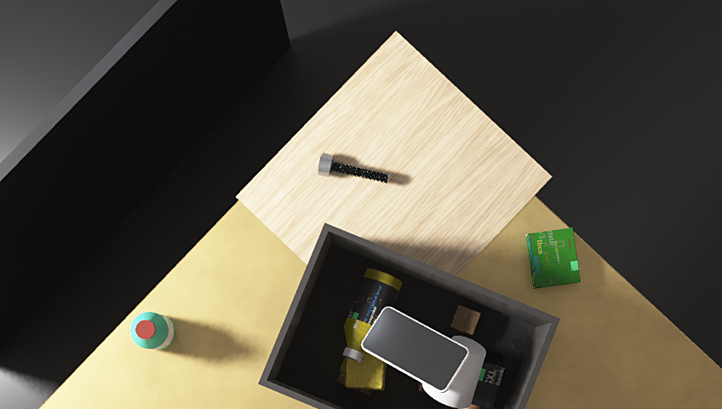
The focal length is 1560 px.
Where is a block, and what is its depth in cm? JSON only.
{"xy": [465, 319], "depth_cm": 250.1}
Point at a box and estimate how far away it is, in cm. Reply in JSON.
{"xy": [552, 258], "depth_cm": 252.3}
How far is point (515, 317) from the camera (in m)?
2.52
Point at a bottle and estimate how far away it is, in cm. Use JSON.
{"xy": [152, 331], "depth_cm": 240.4}
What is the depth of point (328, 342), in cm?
253.5
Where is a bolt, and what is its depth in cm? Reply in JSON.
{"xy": [331, 166], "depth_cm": 254.1}
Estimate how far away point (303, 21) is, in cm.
350.0
